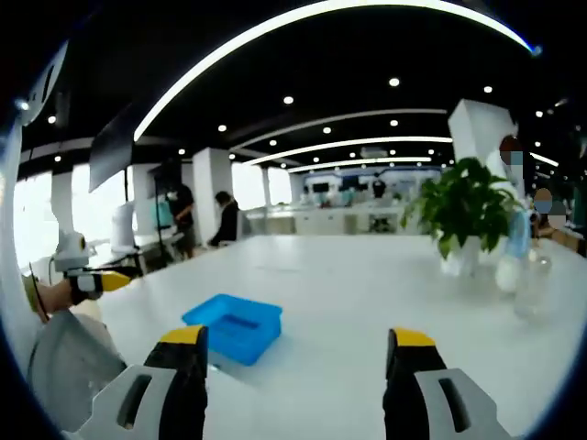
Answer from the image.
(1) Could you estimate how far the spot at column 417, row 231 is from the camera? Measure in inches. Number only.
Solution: 80.5
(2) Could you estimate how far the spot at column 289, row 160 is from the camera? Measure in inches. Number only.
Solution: 179.1
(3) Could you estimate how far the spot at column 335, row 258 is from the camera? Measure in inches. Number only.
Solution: 29.5
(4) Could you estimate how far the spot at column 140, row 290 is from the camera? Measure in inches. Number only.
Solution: 19.5
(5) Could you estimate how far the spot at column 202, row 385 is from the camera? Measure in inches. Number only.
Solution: 3.4
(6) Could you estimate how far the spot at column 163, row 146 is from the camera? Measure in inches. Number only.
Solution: 117.3
